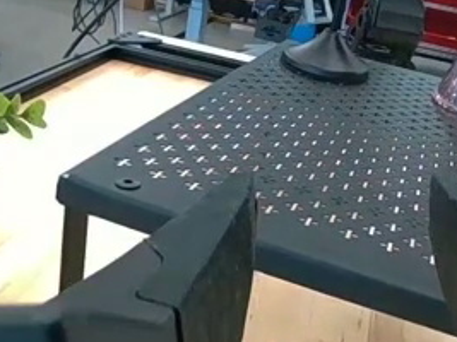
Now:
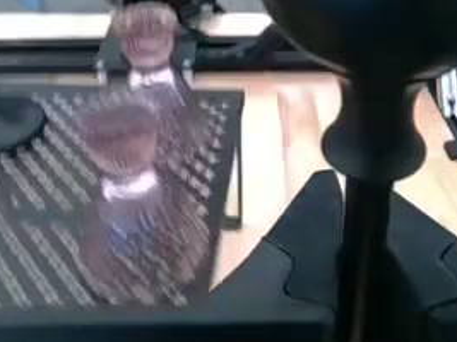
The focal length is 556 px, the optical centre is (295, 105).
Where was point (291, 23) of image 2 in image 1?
moved
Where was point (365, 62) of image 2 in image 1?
moved
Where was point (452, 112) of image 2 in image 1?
out of view
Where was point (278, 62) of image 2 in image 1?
out of view
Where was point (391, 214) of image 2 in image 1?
on the gripper
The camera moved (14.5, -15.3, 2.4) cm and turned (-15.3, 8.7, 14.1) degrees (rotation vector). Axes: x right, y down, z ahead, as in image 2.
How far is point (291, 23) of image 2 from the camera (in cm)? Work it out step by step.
In image 1: it moved, so can't triangulate
Depth by eye ≈ 7.0 cm
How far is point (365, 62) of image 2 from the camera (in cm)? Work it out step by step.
In image 1: it moved, so can't triangulate
Depth by eye ≈ 6.7 cm
